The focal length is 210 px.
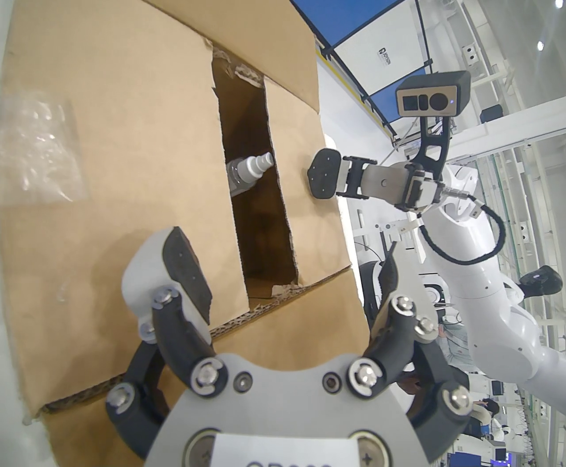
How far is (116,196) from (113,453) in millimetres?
120

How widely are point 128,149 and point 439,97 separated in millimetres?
272

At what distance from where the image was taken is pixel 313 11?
6.508 feet

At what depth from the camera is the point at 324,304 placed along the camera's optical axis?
23.0 centimetres

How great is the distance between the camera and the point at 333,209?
0.301m

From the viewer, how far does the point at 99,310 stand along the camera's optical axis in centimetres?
9.4

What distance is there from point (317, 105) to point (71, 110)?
0.928ft

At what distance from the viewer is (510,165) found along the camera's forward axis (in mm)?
4479

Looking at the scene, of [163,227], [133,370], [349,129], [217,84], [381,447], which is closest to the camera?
[381,447]

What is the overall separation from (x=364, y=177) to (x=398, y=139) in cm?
559.4

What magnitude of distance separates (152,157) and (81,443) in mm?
142

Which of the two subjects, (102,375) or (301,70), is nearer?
(102,375)

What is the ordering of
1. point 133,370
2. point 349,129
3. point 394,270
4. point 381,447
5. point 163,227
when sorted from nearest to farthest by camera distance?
point 381,447 → point 133,370 → point 394,270 → point 163,227 → point 349,129

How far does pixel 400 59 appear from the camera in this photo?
265.6 centimetres

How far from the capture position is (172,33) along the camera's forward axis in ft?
0.469

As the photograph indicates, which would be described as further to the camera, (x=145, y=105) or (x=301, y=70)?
(x=301, y=70)

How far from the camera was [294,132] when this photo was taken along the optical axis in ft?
0.813

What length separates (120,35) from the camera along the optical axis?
11.5 cm

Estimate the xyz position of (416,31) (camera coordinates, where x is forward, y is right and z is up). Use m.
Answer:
(2.239, 1.497, 2.360)

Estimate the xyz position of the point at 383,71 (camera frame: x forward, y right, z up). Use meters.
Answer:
(2.870, 1.360, 2.295)

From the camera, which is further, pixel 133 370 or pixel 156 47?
pixel 156 47

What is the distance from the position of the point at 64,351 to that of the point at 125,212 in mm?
68

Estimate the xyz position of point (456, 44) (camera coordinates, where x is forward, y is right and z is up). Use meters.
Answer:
(3.715, 3.332, 3.728)
